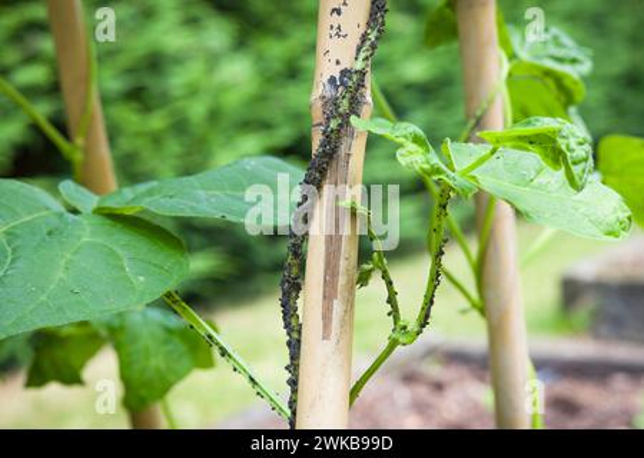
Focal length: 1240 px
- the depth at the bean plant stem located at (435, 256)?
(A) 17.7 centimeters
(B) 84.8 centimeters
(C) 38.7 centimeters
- (C)
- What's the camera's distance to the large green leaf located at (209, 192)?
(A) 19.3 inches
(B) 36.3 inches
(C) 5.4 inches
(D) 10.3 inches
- (A)
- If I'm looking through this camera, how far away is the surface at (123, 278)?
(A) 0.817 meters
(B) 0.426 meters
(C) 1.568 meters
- (B)
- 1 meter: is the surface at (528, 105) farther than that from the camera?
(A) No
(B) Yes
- (A)
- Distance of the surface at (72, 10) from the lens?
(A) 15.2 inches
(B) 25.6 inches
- (B)
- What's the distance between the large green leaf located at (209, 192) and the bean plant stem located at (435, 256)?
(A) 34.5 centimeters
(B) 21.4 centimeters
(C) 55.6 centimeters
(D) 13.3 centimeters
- (D)
